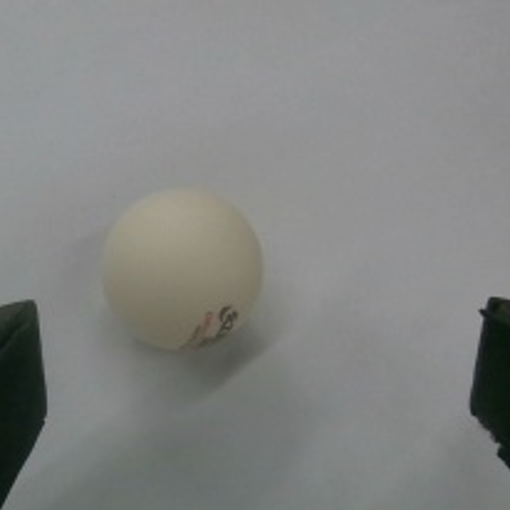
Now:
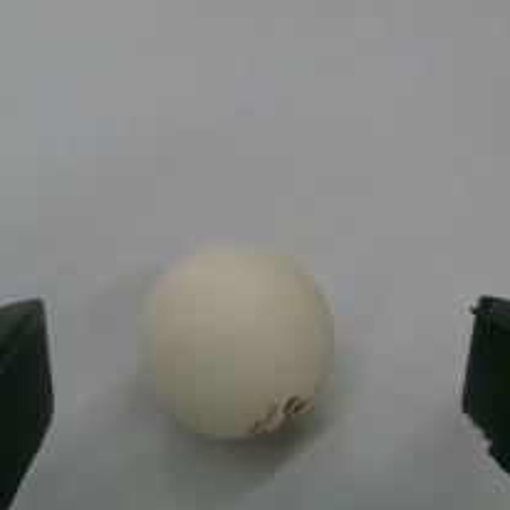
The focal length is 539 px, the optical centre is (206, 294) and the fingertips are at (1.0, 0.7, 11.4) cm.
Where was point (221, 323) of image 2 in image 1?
[166, 248]
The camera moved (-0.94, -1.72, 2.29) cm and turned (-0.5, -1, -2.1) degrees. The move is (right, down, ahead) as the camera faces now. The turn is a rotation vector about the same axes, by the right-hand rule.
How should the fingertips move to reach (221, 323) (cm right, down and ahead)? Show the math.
In image 1: (166, 248)
Lens distortion: small
Without the rotation = (166, 248) rotated by (0.5, 1, 2.1) degrees = (177, 242)
Disparity in y = 242 - 323 = -81 px
Pixels from centre = 242 - 294 = -52 px
Depth = (focal length × move down - pixels from centre × move ahead) / disparity = (539 × (-1.72) - (-52) × 2.29) / (-81) = (-927.08 - (-119.08)) / (-81) = -808 / (-81) = 10.0 cm
Right of the camera = (x - centre x) × depth / focal length = (221 - 206) × 10.0 / 539 = 0.3 cm
Down from the camera = (y - centre y) × depth / focal length = (323 - 294) × 10.0 / 539 = 0.5 cm
Offset = (right, down, depth) - fingertips = (0.3, 0.5, 10.0) - (1.0, 0.7, 11.4) = (-0.7, -0.2, -1.4) cm
Between the fingers? yes
